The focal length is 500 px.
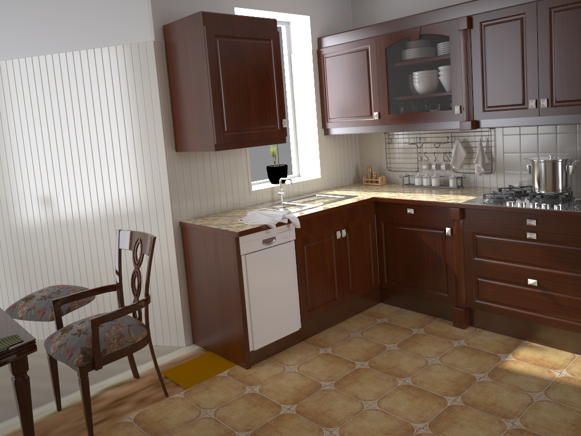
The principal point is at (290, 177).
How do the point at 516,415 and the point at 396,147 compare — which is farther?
the point at 396,147

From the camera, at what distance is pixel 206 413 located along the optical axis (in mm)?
2473

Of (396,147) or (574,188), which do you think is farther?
(396,147)

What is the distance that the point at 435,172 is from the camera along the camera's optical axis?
12.7 ft

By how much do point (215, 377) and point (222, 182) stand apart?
1.25m

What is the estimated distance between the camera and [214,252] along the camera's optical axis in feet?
9.73

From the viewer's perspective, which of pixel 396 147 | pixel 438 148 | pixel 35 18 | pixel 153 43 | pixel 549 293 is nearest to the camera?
pixel 549 293

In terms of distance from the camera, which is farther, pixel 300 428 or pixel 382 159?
pixel 382 159

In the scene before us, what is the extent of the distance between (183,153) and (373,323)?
5.55 feet

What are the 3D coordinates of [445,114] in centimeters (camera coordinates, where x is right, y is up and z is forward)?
(101, 41, 325)

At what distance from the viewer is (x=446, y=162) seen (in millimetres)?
3805

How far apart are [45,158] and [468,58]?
111 inches

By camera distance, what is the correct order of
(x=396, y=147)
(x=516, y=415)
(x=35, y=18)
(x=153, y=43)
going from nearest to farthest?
(x=516, y=415), (x=153, y=43), (x=35, y=18), (x=396, y=147)

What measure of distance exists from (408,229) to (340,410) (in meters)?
1.41

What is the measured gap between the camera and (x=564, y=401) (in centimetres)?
234

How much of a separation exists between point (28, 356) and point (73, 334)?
5.17ft

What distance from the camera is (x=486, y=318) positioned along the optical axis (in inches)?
123

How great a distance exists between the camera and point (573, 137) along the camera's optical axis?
3.13 meters

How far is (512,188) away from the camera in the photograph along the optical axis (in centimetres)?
327

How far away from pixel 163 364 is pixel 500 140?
2.66 m

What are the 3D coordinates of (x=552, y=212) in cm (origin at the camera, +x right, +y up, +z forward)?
(140, -18, 269)

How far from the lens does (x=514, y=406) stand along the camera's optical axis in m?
2.33

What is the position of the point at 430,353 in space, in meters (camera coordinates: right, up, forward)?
(0.81, -1.01, 2.90)
